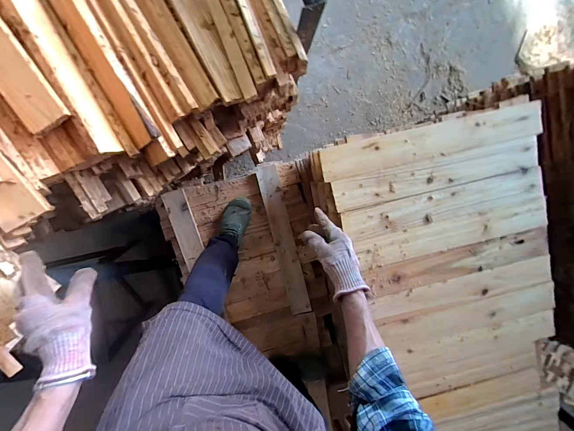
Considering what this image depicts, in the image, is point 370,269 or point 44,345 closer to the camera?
point 44,345

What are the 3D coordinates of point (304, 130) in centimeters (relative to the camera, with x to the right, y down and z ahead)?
(13.0, -62.8, 219.5)

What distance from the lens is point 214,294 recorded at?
25.25 inches

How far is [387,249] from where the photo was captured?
687mm

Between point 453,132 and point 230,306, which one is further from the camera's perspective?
point 230,306

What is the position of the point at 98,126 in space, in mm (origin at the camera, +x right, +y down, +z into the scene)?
(-369, -175, 583)

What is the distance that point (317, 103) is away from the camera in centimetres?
217.9

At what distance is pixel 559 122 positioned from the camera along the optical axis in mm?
1058

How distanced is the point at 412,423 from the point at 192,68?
73.0cm

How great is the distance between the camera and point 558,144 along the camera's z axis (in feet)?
3.544

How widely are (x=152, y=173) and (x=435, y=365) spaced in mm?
863

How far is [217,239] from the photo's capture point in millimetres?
958

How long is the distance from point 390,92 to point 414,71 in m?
0.242

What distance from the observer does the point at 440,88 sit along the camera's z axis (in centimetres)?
236.4

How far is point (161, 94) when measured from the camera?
0.625 m

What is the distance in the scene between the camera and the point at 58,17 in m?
0.587

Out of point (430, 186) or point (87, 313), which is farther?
point (430, 186)

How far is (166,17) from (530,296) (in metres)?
1.077

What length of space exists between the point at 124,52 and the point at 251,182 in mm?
524

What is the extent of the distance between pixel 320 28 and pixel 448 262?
6.738ft

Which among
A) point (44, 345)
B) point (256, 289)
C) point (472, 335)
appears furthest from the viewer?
point (256, 289)

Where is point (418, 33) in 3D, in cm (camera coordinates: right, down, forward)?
(101.8, -140.6, 230.5)

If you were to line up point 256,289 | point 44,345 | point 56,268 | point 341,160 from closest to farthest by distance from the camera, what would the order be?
point 44,345
point 341,160
point 256,289
point 56,268
